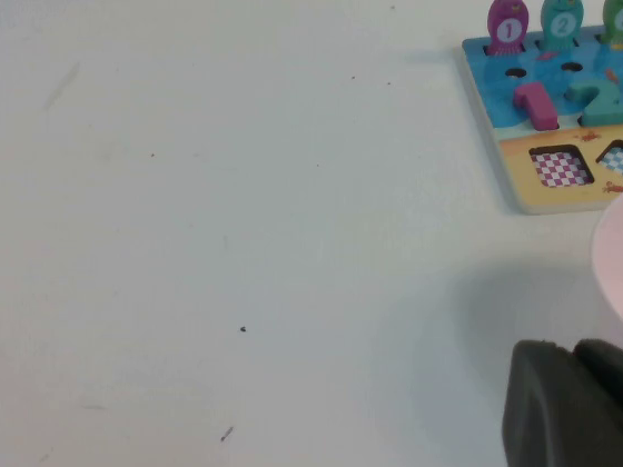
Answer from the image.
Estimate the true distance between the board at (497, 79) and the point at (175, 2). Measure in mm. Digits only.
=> 294
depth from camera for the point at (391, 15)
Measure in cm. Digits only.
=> 51.1
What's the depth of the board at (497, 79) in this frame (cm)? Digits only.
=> 41.2
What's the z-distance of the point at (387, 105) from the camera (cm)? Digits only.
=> 41.3
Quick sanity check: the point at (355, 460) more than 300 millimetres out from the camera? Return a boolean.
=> False
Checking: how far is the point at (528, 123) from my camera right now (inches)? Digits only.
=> 14.6
